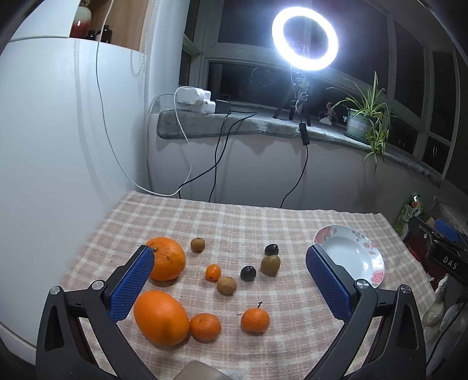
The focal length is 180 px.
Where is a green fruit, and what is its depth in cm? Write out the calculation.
Pixel: (270, 264)
Opposite edges: (260, 265), (280, 265)
Size in the image = 280 - 260 = 20 px
True size ~ 3.2 cm
Distance = focal length * true size / size in the image = 180 * 3.2 / 20 = 28.8 cm
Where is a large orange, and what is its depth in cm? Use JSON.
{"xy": [169, 255], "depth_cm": 23.6}
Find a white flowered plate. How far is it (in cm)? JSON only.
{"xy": [348, 247], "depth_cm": 32.6}
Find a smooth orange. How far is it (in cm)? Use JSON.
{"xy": [205, 326], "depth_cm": 16.7}
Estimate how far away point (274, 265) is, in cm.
27.0
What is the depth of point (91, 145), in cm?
27.1
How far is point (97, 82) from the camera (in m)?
0.23
